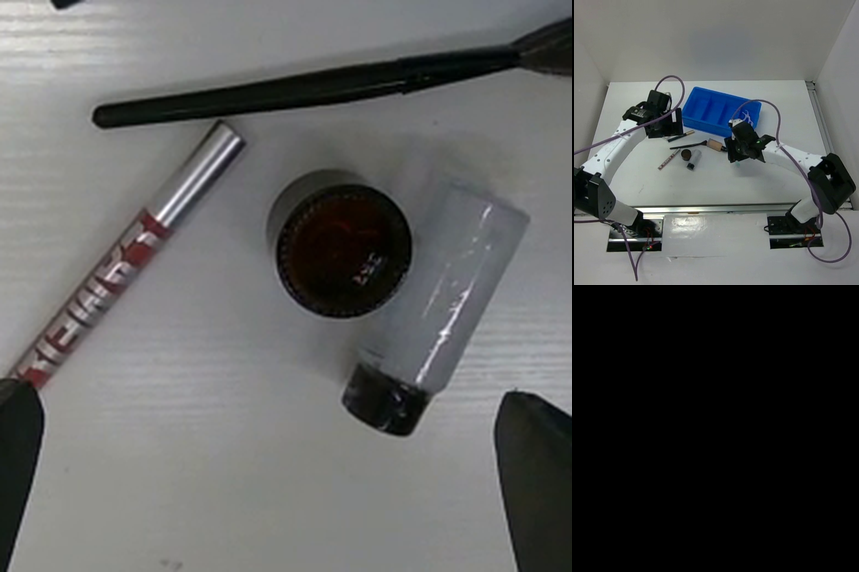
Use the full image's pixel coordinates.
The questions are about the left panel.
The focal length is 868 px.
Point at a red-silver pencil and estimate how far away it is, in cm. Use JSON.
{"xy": [128, 256], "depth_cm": 29.2}
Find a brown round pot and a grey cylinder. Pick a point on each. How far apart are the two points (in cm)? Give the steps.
Brown round pot: at (342, 241), depth ≈ 28.2 cm
Grey cylinder: at (436, 311), depth ≈ 29.5 cm
Difference across the image ≈ 4.0 cm
Depth difference = 29.5 − 28.2 = 1.3 cm
Distance = √(difference across the image² + depth difference²) = √(4.0² + 1.3²) = 4.2 cm
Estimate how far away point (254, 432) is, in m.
0.334
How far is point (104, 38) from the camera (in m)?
0.279
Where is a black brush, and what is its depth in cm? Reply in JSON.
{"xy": [342, 80], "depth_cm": 28.6}
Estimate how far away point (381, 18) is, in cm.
29.1
